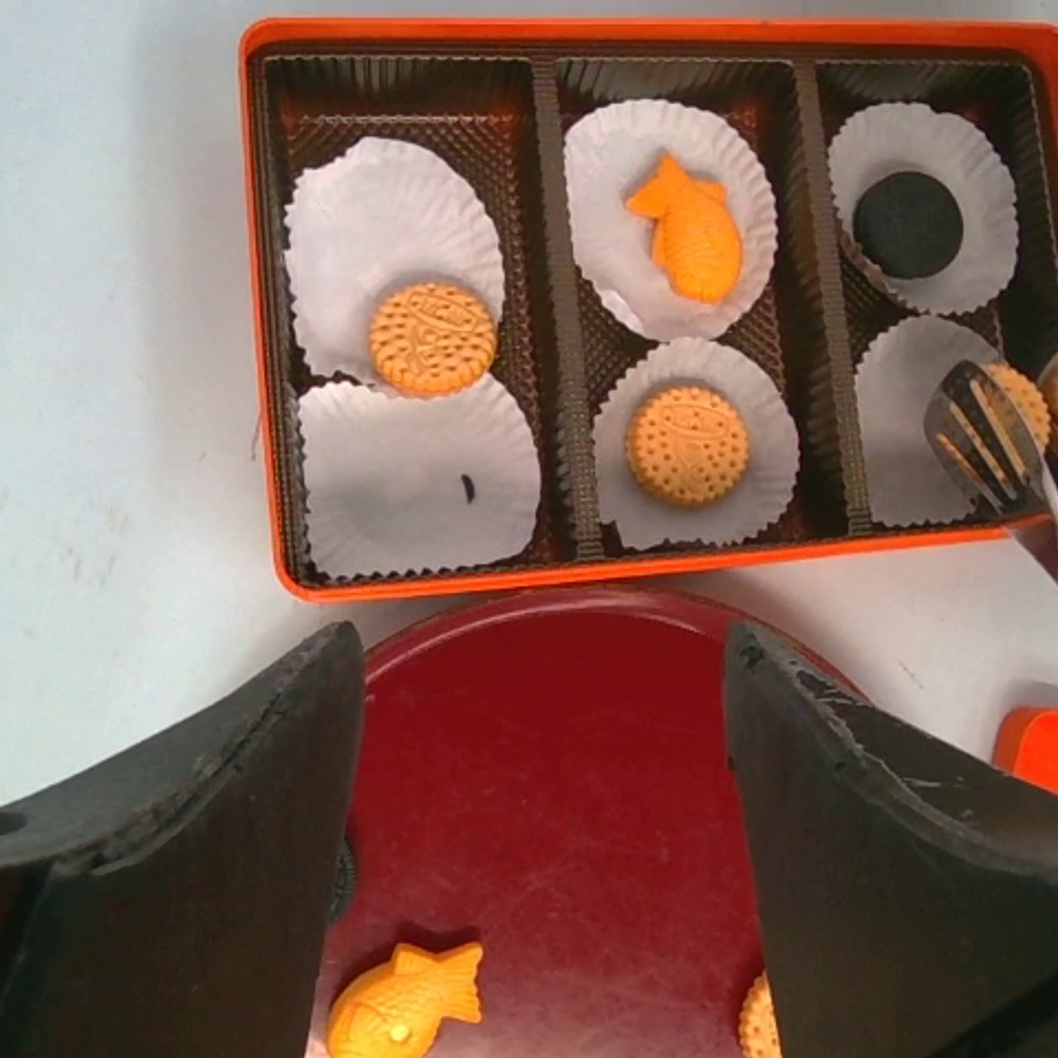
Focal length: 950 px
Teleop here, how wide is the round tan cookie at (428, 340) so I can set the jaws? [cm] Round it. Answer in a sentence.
To grasp the round tan cookie at (428, 340), the gripper must open about 5 cm.
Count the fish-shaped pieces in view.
Two
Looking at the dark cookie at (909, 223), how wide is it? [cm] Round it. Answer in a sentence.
The dark cookie at (909, 223) is approximately 5 cm in width.
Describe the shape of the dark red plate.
The dark red plate is round with a raised rim.
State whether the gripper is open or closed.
Open
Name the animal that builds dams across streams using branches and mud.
The beaver
